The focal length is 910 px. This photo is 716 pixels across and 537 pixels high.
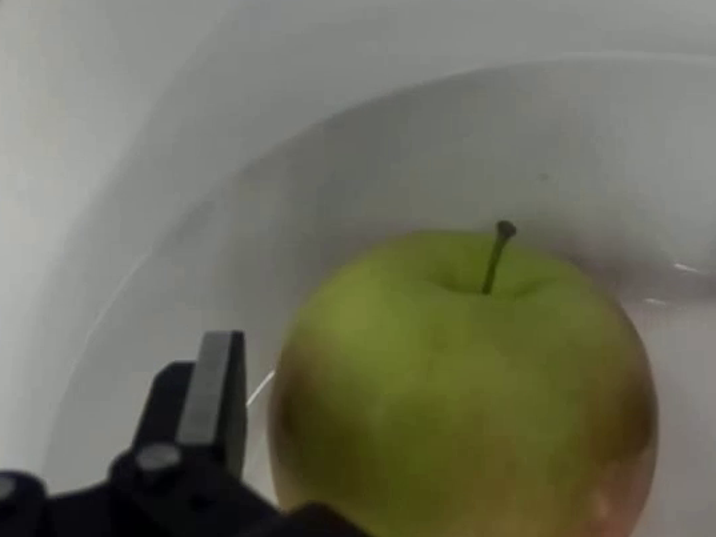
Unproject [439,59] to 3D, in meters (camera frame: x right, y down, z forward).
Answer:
(0.018, -0.047, 0.206)

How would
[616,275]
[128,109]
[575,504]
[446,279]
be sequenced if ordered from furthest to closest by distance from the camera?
[128,109], [616,275], [446,279], [575,504]

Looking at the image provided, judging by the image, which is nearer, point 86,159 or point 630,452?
point 630,452

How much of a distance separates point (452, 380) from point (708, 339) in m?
0.070

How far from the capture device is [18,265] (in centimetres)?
24.6

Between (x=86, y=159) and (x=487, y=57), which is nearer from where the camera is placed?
(x=487, y=57)

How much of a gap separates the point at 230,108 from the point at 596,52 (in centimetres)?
8.6

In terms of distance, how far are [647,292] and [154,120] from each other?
0.409 ft

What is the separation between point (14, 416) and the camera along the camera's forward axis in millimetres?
252

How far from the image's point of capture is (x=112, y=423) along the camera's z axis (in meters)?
0.212

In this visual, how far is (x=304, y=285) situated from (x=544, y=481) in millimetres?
79

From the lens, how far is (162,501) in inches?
4.23

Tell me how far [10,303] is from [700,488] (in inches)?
7.06

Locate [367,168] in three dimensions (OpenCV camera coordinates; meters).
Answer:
(0.002, -0.021, 0.191)

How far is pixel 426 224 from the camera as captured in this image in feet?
0.634

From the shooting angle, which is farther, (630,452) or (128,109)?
(128,109)

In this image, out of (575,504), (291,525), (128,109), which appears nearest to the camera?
(291,525)

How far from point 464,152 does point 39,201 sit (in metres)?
0.121

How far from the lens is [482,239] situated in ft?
0.565

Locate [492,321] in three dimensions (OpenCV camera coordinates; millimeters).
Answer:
(22, 9, 151)

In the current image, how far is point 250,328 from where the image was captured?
20.7cm

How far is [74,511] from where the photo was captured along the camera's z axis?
4.40 inches

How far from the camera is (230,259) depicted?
202mm
